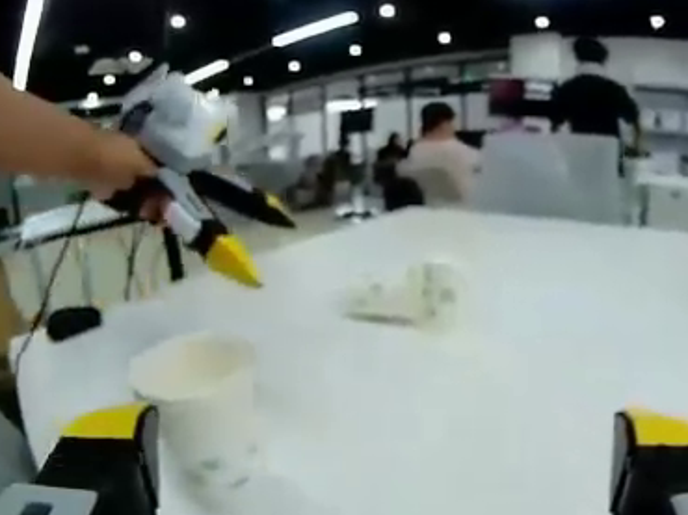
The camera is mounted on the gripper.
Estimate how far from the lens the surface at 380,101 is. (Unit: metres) 5.47 meters.
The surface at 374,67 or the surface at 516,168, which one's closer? Closer: the surface at 516,168
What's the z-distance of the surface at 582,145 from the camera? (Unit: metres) It's about 0.97 meters away.
